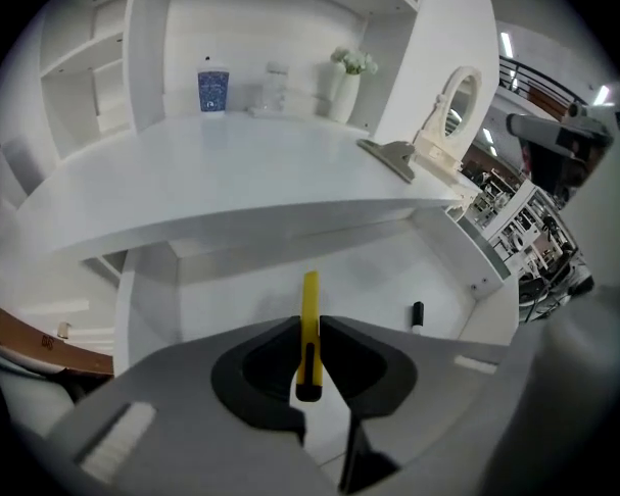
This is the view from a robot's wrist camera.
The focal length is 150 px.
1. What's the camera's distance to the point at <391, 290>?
224 millimeters
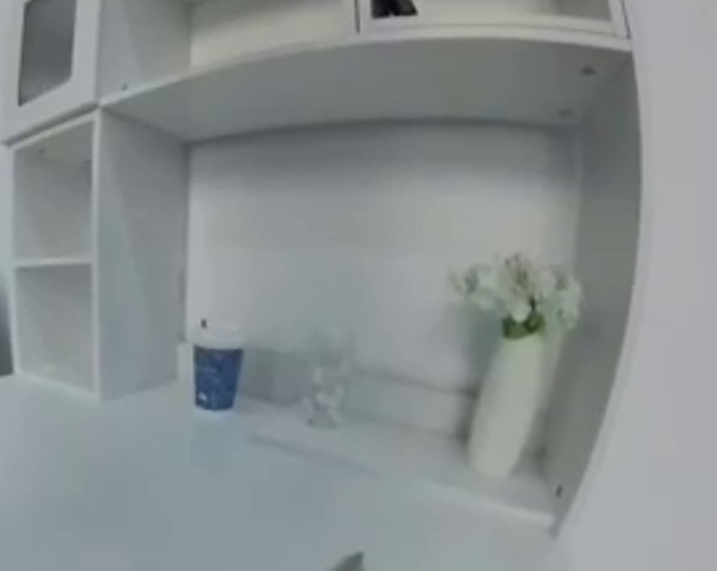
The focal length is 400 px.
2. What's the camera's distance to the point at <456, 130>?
685 millimeters
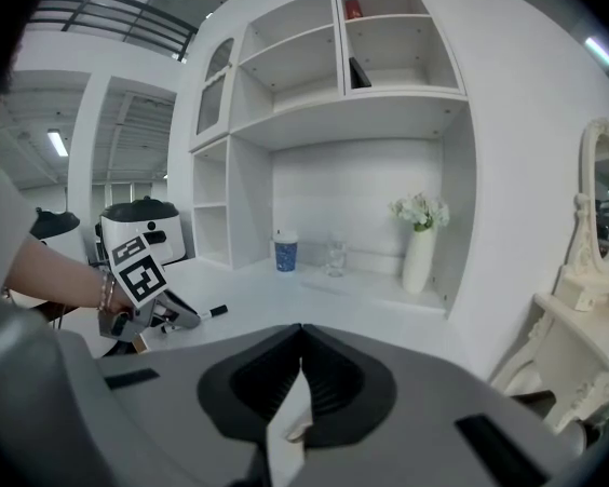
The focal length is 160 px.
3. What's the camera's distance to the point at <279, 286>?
478 millimeters
